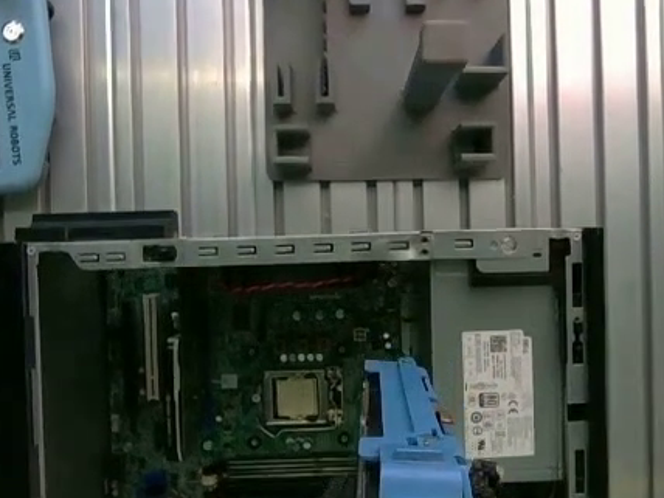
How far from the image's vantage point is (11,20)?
19.57 inches

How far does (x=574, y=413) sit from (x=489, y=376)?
2.15 inches

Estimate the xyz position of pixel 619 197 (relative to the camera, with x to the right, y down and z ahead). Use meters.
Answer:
(0.250, -0.045, 0.518)

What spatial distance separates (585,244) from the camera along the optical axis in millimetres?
354

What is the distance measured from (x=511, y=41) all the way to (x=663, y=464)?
39.4 cm

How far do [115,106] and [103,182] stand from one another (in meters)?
0.07

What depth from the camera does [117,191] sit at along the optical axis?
20.96 inches

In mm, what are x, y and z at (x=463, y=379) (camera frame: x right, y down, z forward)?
(80, 79, 367)

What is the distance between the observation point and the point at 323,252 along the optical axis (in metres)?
0.36

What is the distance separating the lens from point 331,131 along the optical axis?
1.710 ft

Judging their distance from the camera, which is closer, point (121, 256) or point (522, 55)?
point (121, 256)

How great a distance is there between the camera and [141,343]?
510mm

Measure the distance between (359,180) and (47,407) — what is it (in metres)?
0.29

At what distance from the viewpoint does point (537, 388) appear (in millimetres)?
364

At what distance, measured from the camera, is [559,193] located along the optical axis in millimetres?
520

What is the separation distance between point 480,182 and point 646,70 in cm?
17.7

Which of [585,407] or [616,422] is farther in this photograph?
[616,422]

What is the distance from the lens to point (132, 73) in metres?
0.53

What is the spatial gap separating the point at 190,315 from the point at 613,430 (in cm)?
37.3

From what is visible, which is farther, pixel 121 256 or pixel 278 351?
pixel 278 351

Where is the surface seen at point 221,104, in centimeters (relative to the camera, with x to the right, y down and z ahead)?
(-9.3, -12.2, 53.0)
